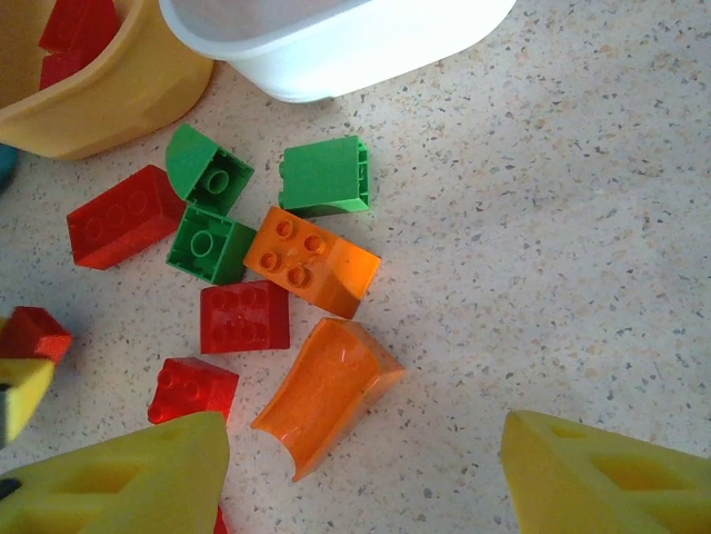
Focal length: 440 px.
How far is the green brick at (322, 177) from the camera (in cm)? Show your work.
True span ≈ 4.1 cm
Opposite edges: (283, 182), (368, 172)
Span in the image = √((368 - 283)² + (182 - 172)²) = 86 px
Distance = focal length · true span / span in the image = 440 · 4.1 / 86 = 21.0 cm
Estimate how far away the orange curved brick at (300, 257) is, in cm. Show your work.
True span ≈ 5.7 cm
Opposite edges: (257, 236), (365, 290)
Span in the image = √((365 - 257)² + (290 - 236)²) = 121 px
Distance = focal length · true span / span in the image = 440 · 5.7 / 121 = 20.7 cm
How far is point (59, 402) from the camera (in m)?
0.25
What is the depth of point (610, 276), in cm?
16.9
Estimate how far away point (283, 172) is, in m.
0.21
